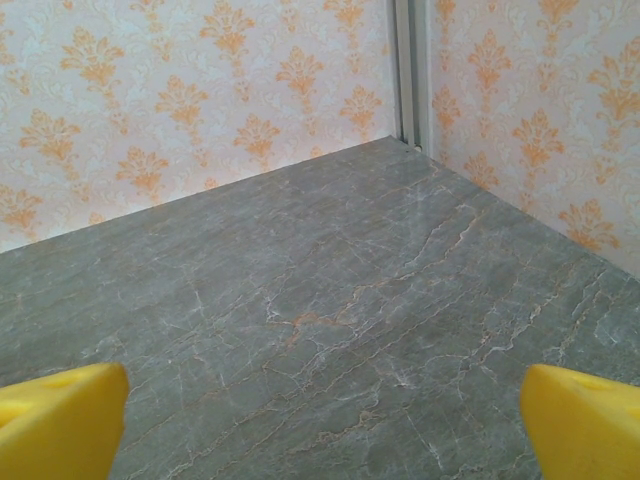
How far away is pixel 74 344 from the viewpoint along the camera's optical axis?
28.2cm

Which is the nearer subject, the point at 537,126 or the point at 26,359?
the point at 26,359

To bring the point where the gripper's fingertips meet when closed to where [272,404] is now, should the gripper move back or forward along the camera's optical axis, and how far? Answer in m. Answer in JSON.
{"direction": "forward", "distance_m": 0.122}

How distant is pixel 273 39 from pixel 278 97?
6.4 centimetres

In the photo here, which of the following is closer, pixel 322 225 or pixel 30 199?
pixel 322 225

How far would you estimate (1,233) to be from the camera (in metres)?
0.440

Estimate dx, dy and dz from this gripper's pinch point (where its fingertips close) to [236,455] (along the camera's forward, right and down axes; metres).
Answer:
(0.102, -0.044, 0.075)

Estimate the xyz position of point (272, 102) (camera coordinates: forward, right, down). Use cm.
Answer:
(47.6, -6.3, -16.4)

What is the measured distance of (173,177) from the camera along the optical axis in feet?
1.564

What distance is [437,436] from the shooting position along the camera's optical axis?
7.34 inches

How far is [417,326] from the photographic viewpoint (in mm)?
244

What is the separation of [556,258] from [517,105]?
17.5 cm

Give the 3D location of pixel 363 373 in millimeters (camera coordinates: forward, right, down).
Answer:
(222, 22, 78)

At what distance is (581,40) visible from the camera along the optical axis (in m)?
0.295

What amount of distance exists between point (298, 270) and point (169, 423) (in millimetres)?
139

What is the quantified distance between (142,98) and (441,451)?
435 millimetres

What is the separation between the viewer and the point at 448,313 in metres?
0.249

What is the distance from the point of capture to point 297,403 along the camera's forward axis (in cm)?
21.3

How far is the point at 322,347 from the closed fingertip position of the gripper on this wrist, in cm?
15.4

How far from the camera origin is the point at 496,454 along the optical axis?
0.175 meters

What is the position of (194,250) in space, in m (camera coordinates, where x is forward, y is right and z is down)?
(0.361, -0.120, 0.013)

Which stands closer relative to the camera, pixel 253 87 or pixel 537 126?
pixel 537 126

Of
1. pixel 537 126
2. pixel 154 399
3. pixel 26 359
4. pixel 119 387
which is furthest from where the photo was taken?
pixel 537 126

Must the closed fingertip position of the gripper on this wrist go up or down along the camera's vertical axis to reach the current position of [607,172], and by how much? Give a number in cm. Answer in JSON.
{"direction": "up", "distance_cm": 8.6}

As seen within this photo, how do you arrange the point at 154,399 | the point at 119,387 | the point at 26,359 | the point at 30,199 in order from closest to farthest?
the point at 119,387
the point at 154,399
the point at 26,359
the point at 30,199

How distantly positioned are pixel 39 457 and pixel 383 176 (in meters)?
0.386

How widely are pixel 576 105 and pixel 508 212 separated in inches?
3.97
